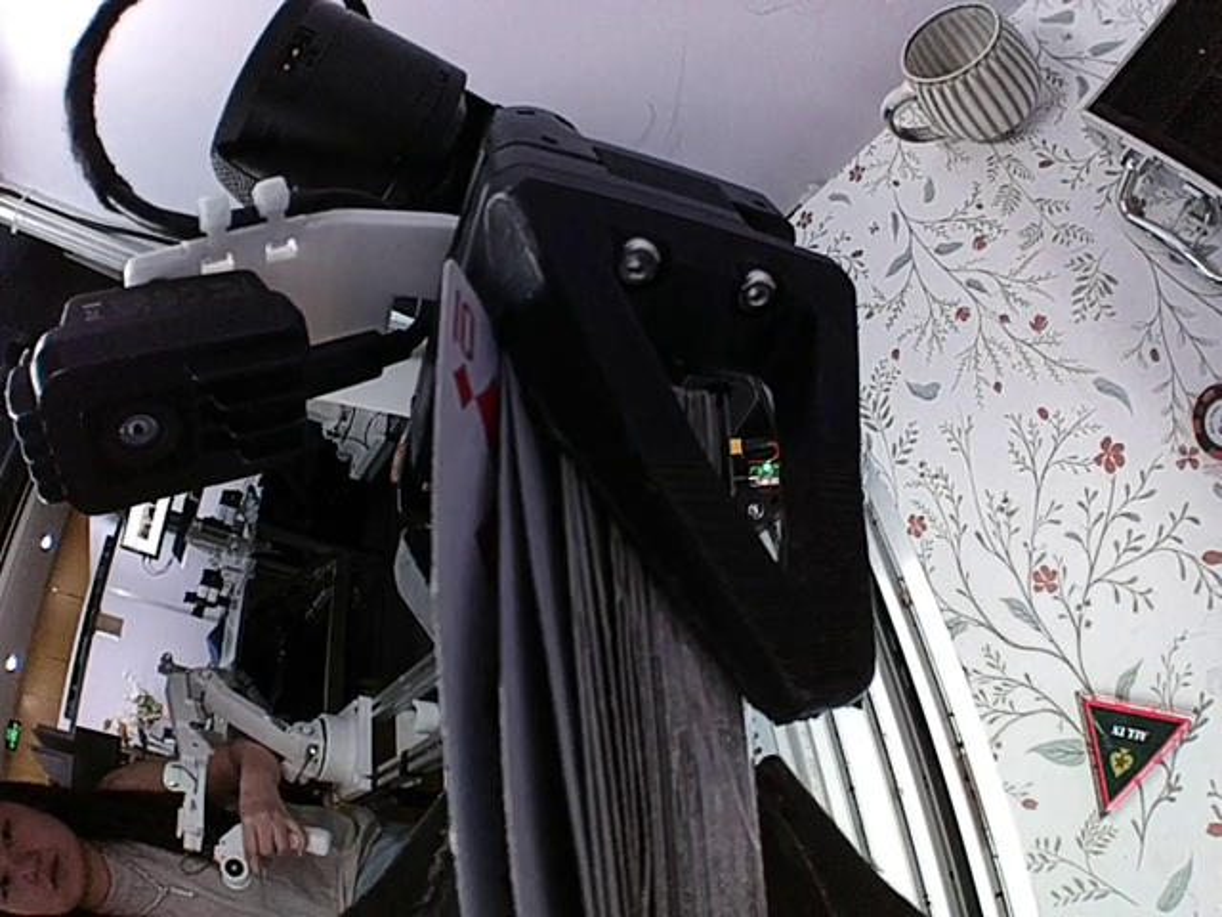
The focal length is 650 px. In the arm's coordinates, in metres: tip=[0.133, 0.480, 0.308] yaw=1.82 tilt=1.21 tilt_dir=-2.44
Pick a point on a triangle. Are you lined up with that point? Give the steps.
Triangle: pixel (1131, 736)
Where the gripper would land if it went straight down: (1062, 750)
Offset right in the picture ≈ 0.039 m
Offset up in the picture ≈ -0.003 m
Picture right, in the arm's axes = (cos(yaw), sin(yaw)) = (cos(1.82), sin(1.82)) = (-0.247, 0.969)
Picture up, in the arm's axes = (-sin(yaw), cos(yaw)) = (-0.969, -0.247)
Move = offset right × picture right + offset up × picture up = 0.039 × (-0.247, 0.969) + (-0.003) × (-0.969, -0.247) = (-0.007, 0.039) m
New position = tip + move = (0.133, 0.480) + (-0.007, 0.039) = (0.126, 0.519) m
Length of the move = √((-0.007)² + 0.039²) = 0.040 m
Lined up (within 0.02 m)? 0.040 ≥ 0.02, so no
